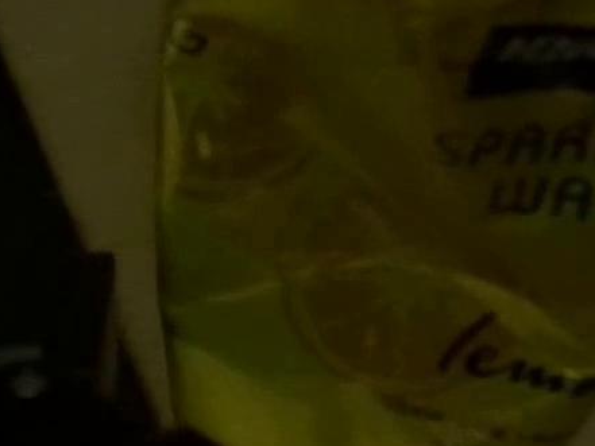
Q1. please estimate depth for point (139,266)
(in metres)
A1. The camera is 0.201 m from point (139,266).

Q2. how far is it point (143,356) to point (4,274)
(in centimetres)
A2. 3.6 cm

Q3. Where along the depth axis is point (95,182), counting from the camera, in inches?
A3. It's roughly 7.4 in from the lens.

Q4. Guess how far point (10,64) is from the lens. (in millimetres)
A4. It's 172 mm away.

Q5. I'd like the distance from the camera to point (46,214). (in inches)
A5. About 7.6 in from the camera.

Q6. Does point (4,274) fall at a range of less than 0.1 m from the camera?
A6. no

